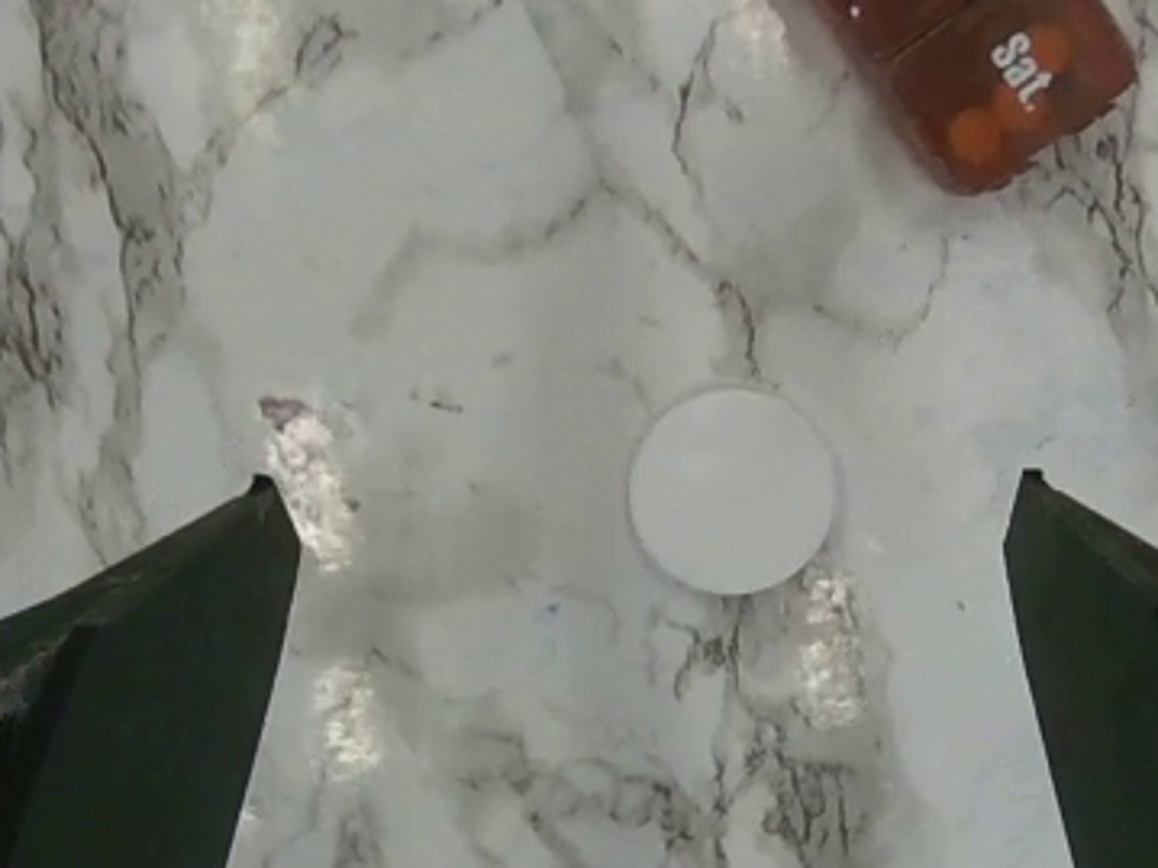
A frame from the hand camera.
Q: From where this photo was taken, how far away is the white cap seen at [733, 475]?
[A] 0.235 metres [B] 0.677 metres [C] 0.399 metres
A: A
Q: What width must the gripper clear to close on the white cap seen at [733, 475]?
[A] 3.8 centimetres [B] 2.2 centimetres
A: A
